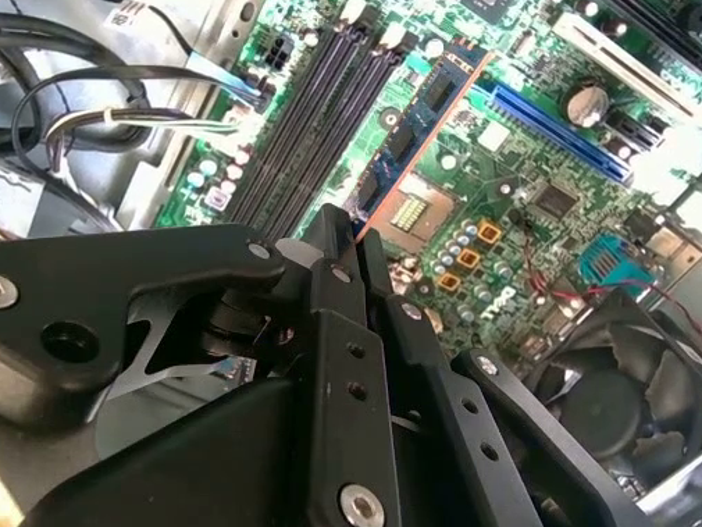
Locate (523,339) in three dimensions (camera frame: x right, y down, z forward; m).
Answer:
(0.110, 0.049, 0.358)

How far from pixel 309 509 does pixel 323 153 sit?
235 mm

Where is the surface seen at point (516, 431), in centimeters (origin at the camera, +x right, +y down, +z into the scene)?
(3.1, 3.2, 10.6)

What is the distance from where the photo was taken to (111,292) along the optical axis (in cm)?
7.7

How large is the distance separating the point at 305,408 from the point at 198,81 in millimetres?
208

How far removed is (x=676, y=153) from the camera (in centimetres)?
30.0

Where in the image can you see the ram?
[412,135]

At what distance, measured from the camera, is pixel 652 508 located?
227 mm

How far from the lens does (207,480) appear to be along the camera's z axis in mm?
64

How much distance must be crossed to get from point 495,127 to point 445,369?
0.21 m

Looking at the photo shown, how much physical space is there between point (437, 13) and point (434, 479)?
0.754 ft

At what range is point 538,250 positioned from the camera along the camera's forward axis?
32.7 cm

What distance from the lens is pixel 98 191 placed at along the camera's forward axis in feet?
0.97

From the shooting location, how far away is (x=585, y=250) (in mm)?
329

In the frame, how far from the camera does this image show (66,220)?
273 mm

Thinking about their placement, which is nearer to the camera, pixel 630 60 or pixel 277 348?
pixel 277 348

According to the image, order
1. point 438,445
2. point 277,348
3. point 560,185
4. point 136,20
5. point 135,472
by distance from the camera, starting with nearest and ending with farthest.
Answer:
point 135,472 → point 438,445 → point 277,348 → point 136,20 → point 560,185

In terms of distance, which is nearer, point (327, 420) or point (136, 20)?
point (327, 420)
